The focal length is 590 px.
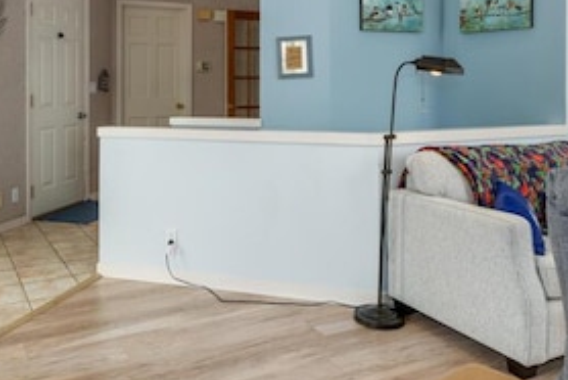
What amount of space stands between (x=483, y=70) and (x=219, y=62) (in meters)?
3.39

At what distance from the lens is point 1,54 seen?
4.47m

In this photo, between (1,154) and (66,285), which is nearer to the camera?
(66,285)

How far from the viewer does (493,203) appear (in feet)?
9.92

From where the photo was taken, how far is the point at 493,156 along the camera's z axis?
10.8ft

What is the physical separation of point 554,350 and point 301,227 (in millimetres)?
1328

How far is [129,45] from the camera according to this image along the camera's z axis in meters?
6.22

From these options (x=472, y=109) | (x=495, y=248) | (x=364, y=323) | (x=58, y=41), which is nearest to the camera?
(x=495, y=248)

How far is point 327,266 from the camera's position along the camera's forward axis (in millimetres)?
3441

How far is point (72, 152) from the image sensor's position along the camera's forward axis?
5745mm

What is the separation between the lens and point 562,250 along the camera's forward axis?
114 cm

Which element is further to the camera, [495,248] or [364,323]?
[364,323]

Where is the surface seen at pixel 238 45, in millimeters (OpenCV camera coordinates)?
(-565, -1747, 6884)

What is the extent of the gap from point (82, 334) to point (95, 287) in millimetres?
657

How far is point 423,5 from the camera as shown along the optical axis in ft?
14.6

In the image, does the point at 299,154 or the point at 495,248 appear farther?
the point at 299,154

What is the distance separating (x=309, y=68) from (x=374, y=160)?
117 centimetres

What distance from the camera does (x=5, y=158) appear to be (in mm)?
4693

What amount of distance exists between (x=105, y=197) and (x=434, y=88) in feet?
8.60

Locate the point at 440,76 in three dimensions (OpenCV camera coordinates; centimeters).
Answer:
(120, -90, 463)

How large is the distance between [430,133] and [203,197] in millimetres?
1371

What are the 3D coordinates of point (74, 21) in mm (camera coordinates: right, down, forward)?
(-2069, -1654, 5432)

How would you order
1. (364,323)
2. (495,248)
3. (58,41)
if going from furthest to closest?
(58,41)
(364,323)
(495,248)
